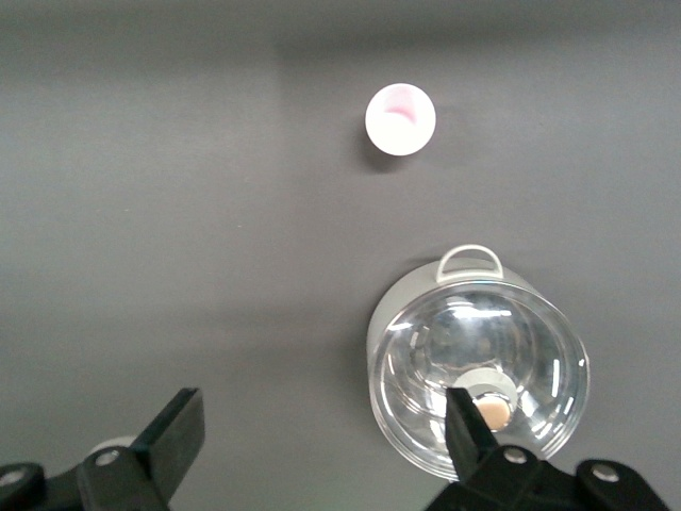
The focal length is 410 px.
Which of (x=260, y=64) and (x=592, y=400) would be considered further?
(x=592, y=400)

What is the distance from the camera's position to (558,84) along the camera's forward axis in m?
0.519

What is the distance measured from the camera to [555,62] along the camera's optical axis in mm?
515

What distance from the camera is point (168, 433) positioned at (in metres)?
0.122

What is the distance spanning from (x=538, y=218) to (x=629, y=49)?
0.231 m

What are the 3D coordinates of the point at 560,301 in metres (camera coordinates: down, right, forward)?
(0.062, 0.301, 0.568)

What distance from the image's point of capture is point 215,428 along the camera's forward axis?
633mm

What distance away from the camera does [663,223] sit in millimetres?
541

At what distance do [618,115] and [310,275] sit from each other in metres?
0.453

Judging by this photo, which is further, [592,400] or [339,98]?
[592,400]

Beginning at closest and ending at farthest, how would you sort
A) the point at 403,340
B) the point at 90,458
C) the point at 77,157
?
the point at 90,458 → the point at 403,340 → the point at 77,157

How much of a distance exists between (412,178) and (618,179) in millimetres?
269

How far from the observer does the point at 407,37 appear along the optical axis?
52.1 cm

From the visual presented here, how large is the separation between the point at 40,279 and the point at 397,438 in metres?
0.557

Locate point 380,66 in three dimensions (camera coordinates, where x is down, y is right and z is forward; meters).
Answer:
(-0.246, 0.048, 0.529)

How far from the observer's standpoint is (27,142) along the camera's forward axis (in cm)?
57.1

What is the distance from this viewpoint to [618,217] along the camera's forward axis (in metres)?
0.543

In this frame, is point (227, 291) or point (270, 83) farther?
point (227, 291)

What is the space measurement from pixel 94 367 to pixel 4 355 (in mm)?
142

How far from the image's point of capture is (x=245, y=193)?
0.566 metres

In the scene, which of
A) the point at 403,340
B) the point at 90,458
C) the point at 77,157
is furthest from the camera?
the point at 77,157

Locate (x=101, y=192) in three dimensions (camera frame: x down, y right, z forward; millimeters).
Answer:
(-92, -342, 577)

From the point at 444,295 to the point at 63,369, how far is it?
1.925 feet
